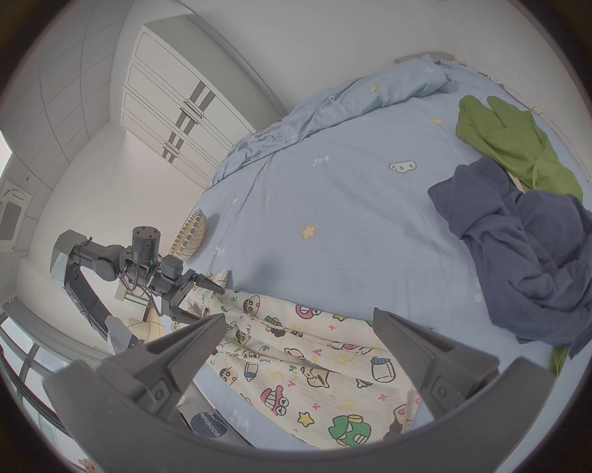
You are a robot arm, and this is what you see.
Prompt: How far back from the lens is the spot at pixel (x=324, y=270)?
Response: 25.6 cm

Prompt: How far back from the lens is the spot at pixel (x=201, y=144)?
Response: 143.1 cm

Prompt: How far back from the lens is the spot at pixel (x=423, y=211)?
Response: 20.2 cm

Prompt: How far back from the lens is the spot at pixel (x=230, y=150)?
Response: 115.0 cm

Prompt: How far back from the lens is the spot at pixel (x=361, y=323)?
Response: 17.6 cm

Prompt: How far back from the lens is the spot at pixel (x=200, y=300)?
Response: 36.3 cm

